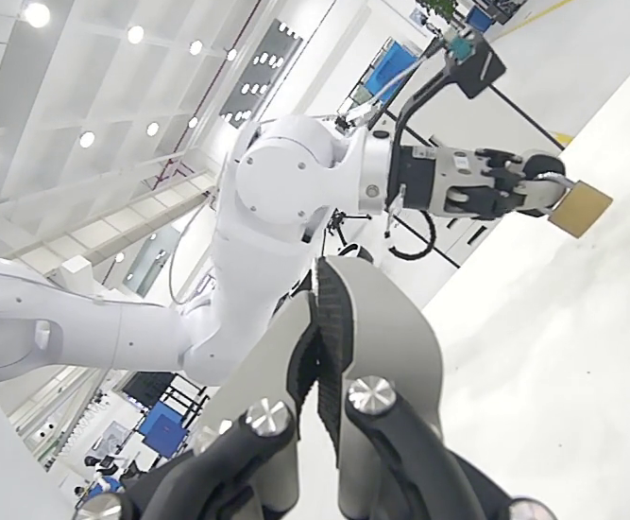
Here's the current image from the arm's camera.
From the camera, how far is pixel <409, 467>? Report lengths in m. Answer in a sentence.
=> The estimated depth of pixel <409, 467> from the camera is 0.08 metres.
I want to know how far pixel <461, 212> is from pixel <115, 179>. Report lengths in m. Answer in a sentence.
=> Measured point to point, pixel <461, 212> and pixel <115, 179> are 6.25 metres apart.
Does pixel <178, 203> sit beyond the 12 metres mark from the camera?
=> no
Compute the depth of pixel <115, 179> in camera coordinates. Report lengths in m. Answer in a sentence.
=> The depth of pixel <115, 179> is 5.92 metres.
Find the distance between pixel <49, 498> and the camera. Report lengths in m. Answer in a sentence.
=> The camera is separated from pixel <49, 498> by 0.35 metres.
